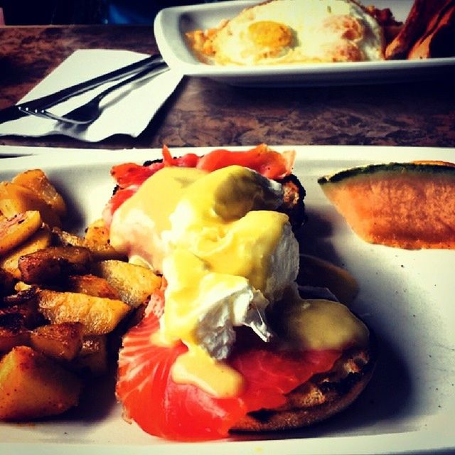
What distance is the metal fork from the camera at? A rough figure will do.
Answer: Maybe 76 cm.
What distance is point (141, 248) from the camera at? A rough figure will do.
Answer: Maybe 53 cm.
What distance is the crispy potato chunk located at (82, 310) from the camera at? A rough figure will do.
Answer: Maybe 47 cm.
What distance is the eggs benedict located at (225, 303) from the camera at? A rough figure will do.
Answer: Maybe 44 cm.
What distance is the egg yolk located at (270, 34) from the camera at? A rough figure will do.
Answer: Maybe 80 cm.
What distance is point (222, 7) from the camera at? A rough figure will do.
Answer: Maybe 93 cm.
What's the depth to point (170, 364)? A rough figure will do.
Answer: Roughly 44 cm from the viewpoint.
